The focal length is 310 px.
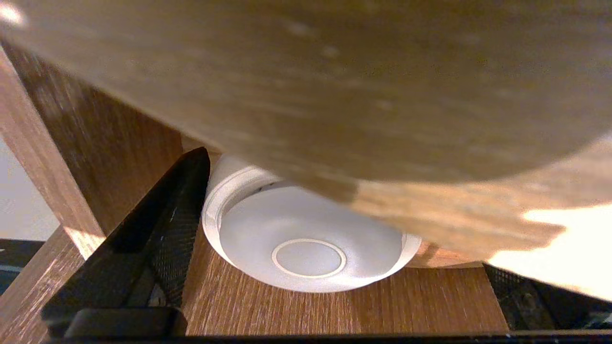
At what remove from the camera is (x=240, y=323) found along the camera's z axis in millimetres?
160

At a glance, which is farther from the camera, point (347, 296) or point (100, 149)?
point (347, 296)

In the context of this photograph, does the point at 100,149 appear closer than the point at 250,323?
Yes

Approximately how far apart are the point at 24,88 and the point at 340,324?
17.5cm

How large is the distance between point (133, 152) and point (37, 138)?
1.56 inches

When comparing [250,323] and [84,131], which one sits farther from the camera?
[250,323]

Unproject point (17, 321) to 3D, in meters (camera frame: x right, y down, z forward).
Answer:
(-0.099, 0.050, 0.105)

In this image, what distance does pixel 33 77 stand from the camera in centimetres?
7.5

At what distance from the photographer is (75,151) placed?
92 mm

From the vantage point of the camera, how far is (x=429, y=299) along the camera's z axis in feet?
0.650

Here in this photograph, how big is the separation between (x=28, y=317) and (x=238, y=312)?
85mm

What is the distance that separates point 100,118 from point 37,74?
26mm

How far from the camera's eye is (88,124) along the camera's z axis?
9.6 centimetres

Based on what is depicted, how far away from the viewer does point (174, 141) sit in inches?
6.04

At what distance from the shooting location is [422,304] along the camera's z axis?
196 millimetres

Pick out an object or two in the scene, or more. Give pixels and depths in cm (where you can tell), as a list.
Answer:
- upturned white bowl (306, 239)
- round tabletop (335, 71)
- drawer floor (335, 310): 18.5 cm

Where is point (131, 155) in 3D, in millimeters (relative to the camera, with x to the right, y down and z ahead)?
(-69, -8, 120)

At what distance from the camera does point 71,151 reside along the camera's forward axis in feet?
0.296
